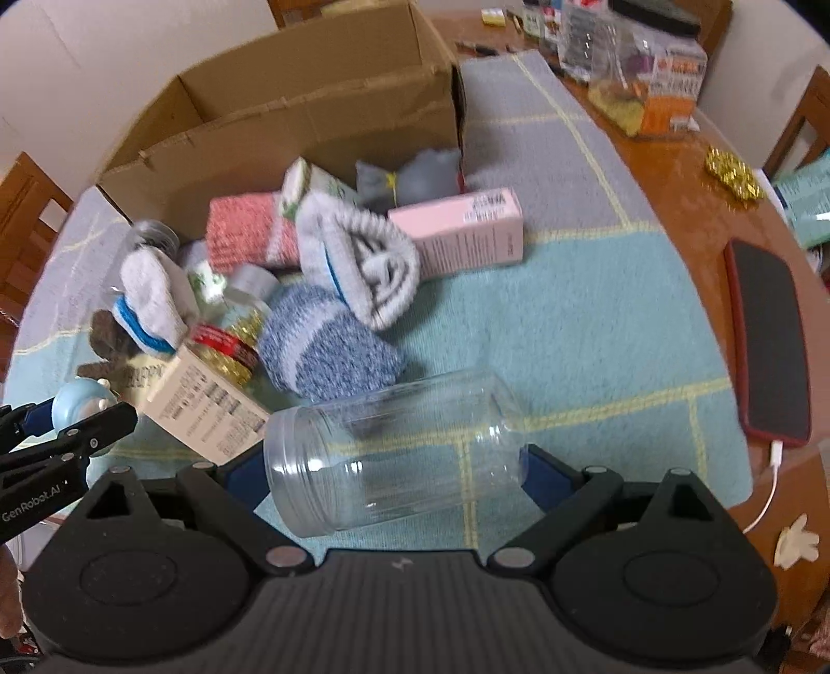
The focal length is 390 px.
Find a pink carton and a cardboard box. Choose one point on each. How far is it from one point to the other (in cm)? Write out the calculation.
Pink carton: pixel (473, 230), depth ≈ 21.3 cm
Cardboard box: pixel (367, 85), depth ≈ 19.4 cm
Gap in the image plane ≈ 11.2 cm
Depth gap = 21.3 − 19.4 = 1.9 cm
Distance = √(gap in the image plane² + depth gap²) = √(11.2² + 1.9²) = 11.4 cm
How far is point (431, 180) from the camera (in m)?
0.239
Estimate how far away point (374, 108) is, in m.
0.210
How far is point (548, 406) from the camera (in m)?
0.202
